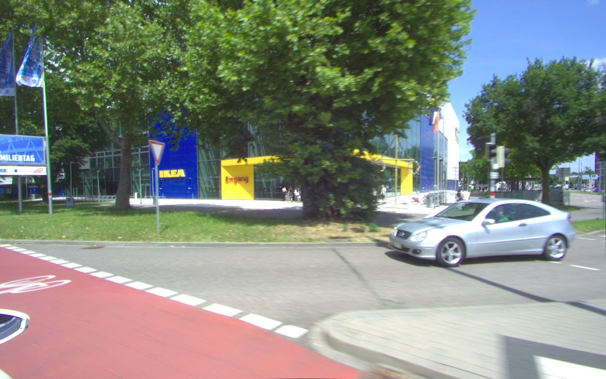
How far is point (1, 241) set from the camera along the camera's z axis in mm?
9723

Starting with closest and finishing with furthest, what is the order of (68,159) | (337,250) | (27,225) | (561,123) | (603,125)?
1. (337,250)
2. (27,225)
3. (561,123)
4. (603,125)
5. (68,159)

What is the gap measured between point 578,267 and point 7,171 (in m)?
24.5

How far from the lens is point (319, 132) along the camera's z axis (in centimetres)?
1207

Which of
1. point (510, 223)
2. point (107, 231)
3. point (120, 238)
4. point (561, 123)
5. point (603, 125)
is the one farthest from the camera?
point (603, 125)

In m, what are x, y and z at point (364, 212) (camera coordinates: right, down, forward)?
(2.69, 0.75, 13.70)

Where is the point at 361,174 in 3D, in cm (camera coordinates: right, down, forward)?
(241, -81, 1276)

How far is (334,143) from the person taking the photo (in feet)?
40.9

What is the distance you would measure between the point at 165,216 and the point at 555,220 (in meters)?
15.3

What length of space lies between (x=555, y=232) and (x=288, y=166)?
7.95 m

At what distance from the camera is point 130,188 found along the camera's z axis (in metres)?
21.3

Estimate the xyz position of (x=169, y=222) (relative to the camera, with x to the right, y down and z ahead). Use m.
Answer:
(-5.42, 1.05, 12.50)

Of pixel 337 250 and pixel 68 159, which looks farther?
pixel 68 159

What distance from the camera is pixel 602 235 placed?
11.5 meters

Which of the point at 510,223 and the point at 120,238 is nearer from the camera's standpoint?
the point at 510,223

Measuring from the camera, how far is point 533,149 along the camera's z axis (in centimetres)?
2116

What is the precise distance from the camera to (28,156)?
57.2 feet

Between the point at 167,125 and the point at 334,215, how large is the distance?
430 inches

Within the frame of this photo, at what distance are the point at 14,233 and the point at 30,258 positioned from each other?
195 inches

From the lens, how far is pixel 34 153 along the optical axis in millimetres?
17570

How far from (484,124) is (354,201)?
55.2 ft

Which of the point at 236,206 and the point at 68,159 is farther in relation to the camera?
the point at 68,159

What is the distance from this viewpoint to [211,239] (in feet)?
30.9
